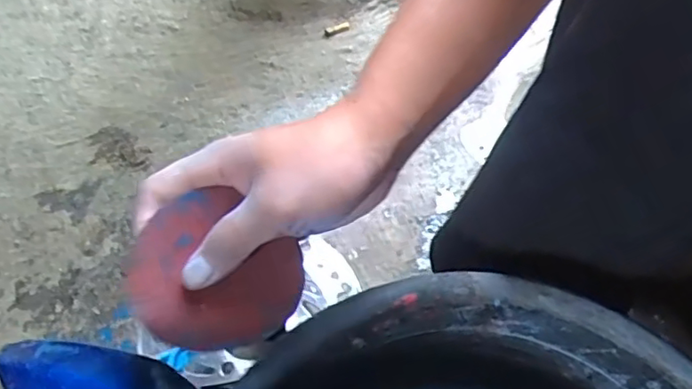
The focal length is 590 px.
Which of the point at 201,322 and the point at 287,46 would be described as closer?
the point at 201,322

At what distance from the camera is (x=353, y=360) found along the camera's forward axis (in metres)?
0.39

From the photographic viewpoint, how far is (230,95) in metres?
0.76

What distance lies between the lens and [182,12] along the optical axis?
2.714ft

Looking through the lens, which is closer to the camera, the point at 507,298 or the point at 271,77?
the point at 507,298

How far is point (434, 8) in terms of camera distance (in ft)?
1.05

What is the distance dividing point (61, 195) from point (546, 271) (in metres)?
0.56

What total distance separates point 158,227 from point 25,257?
43.6 centimetres

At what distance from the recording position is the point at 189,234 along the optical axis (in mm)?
310

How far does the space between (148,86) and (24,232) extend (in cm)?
23.7

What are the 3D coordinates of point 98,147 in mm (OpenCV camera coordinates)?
(-305, -58, 724)

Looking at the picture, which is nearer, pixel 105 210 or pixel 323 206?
pixel 323 206

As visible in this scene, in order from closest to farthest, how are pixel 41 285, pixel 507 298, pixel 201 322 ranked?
pixel 201 322 → pixel 507 298 → pixel 41 285

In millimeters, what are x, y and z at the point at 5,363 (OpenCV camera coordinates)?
(-227, 113, 392)

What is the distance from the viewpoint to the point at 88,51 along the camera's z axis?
0.80m

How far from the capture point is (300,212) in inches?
11.58

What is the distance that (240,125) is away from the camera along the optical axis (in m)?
0.74

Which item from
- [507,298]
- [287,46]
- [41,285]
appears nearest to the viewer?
[507,298]

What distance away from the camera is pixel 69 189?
694 millimetres

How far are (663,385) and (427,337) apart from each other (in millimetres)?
140

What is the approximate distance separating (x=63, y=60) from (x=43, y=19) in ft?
0.30

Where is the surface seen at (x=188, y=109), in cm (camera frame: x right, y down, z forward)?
(-20.3, -10.9, 75.4)

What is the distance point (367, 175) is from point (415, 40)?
7.9 centimetres
